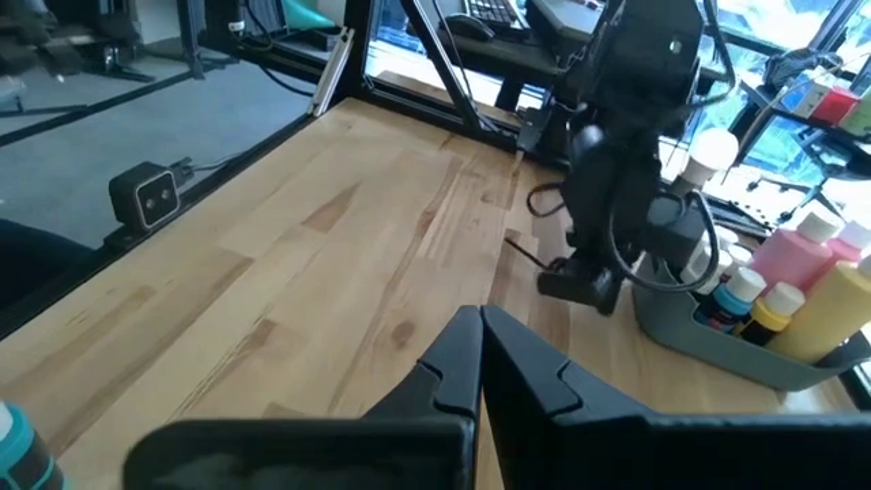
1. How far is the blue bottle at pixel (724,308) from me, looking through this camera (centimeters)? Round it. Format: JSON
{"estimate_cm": 43}
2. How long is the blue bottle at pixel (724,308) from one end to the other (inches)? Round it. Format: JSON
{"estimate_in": 3}
